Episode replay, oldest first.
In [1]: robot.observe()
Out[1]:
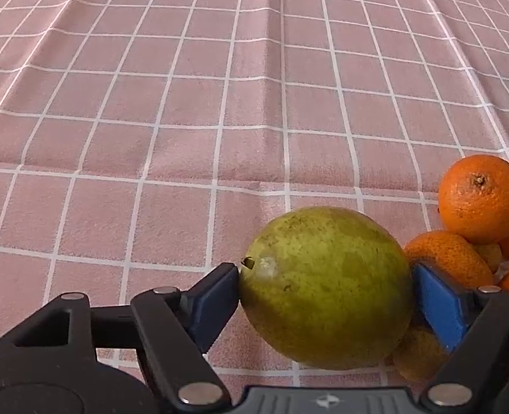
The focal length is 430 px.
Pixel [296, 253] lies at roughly thirteen centimetres from the camera.
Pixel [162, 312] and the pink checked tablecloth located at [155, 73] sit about twenty-one centimetres from each other.
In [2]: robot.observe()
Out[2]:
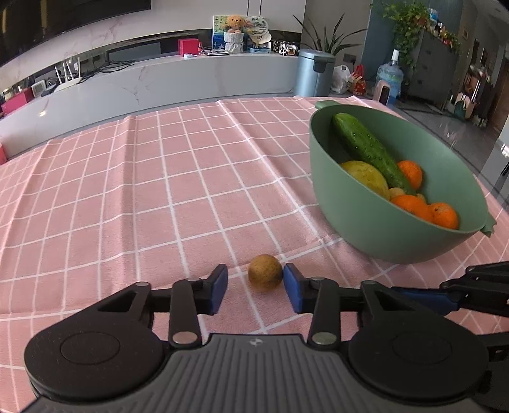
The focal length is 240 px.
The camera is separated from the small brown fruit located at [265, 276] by sixteen centimetres.
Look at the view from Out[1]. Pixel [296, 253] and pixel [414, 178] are thirteen centimetres apart.
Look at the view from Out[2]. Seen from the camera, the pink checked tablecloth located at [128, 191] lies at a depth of twenty-three centimetres.
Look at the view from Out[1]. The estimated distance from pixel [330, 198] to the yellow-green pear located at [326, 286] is ten centimetres.
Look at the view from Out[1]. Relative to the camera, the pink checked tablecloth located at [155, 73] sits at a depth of twenty-seven centimetres.
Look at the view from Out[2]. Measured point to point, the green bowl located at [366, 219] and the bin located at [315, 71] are one hundred forty-four centimetres apart.
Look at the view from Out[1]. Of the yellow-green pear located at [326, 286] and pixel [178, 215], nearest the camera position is the yellow-green pear located at [326, 286].
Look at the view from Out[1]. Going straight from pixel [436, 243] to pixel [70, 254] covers seventeen centimetres.
